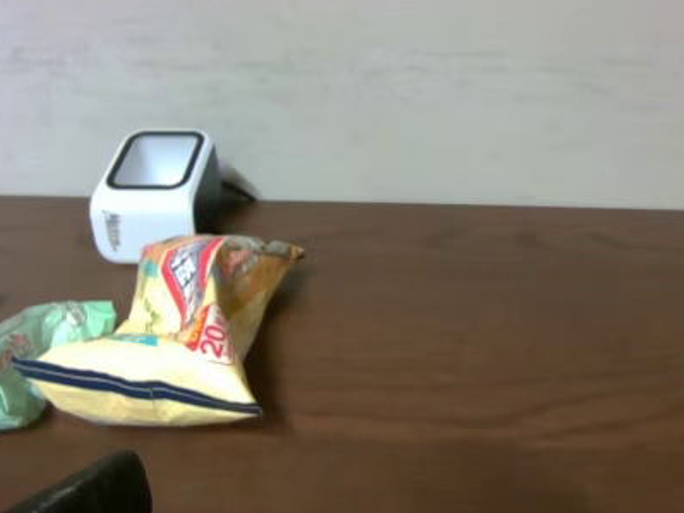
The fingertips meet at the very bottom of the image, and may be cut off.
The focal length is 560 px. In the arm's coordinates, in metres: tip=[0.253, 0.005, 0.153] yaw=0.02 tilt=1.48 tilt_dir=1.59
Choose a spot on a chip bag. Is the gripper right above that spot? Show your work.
Chip bag: pixel (155, 374)
Where the gripper would land: below the image
Gap right in the image ≈ -0.140 m
Gap up in the image ≈ 0.163 m
Image right, in the arm's axes = (cos(yaw), sin(yaw)) = (cos(0.02), sin(0.02)) = (1.000, 0.020)
Image up, in the arm's axes = (-sin(yaw), cos(yaw)) = (-0.020, 1.000)
Move = gap right · image right + gap up · image up = -0.140 · (1.000, 0.020) + 0.163 · (-0.020, 1.000) = (-0.143, 0.160) m
Goal = tip + move = (0.253, 0.005) + (-0.143, 0.160) = (0.110, 0.165) m
Distance to move = √((-0.143)² + 0.160²) = 0.215 m
Lined up (within 0.02 m)? 0.215 ≥ 0.02, so no
